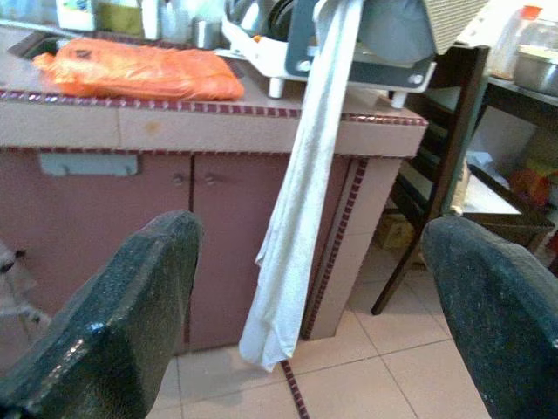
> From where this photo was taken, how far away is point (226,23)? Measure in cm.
87.2 cm.
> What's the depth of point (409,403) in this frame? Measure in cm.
95.9 cm.
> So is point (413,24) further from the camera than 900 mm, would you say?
Nope.
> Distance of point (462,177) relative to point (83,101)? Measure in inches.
37.0 in.
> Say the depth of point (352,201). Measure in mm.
796 mm.
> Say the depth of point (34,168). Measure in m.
0.562 m.
